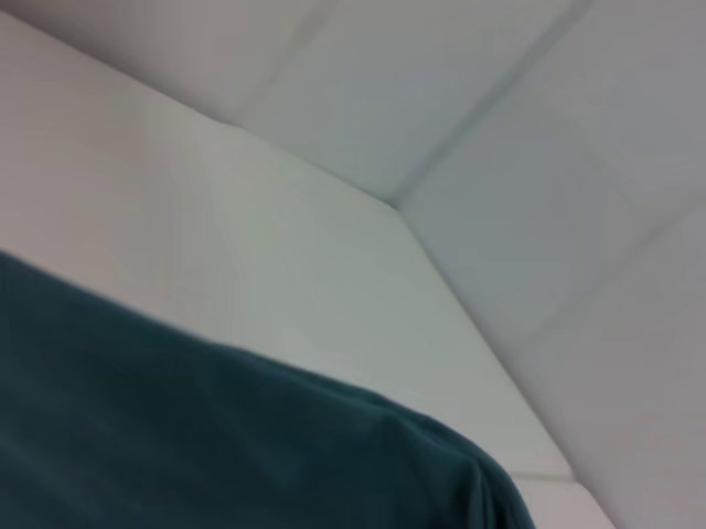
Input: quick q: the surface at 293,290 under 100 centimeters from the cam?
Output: Yes.
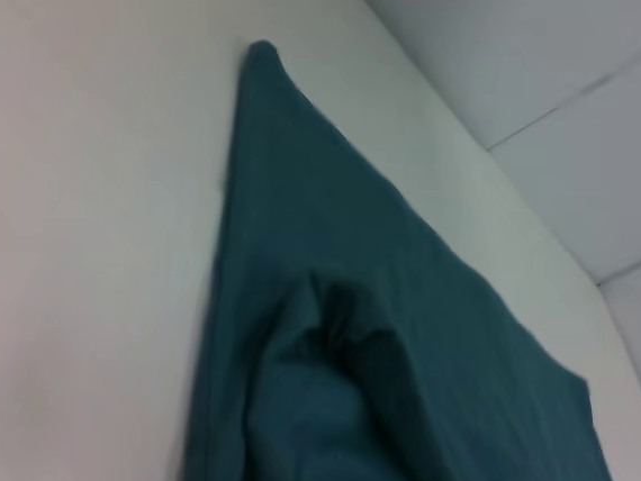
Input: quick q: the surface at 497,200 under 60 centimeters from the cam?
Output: No.
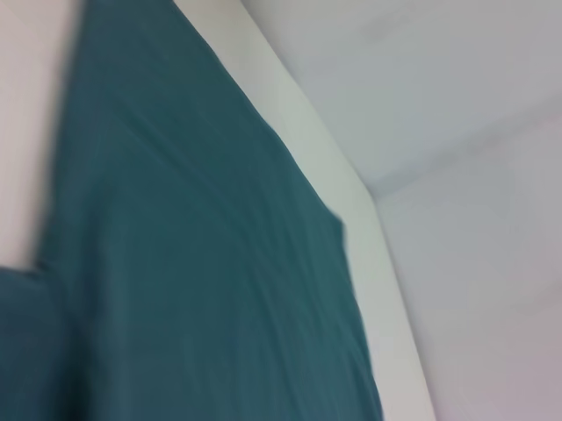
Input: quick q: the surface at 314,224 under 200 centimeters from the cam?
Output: Yes.
